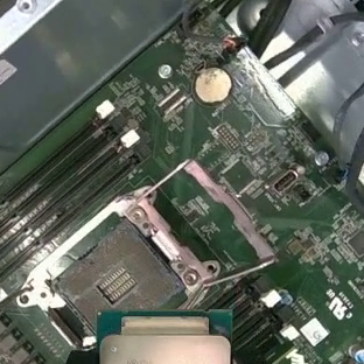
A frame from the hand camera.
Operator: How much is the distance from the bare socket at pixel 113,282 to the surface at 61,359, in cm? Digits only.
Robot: 5.7
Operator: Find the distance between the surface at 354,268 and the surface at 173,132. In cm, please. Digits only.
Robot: 13.1
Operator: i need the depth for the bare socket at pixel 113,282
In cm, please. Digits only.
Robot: 26.0
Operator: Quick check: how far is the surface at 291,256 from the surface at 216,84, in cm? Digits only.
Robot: 10.7
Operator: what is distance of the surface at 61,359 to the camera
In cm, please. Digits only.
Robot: 26.3
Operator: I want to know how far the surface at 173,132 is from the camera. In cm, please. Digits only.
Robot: 26.6
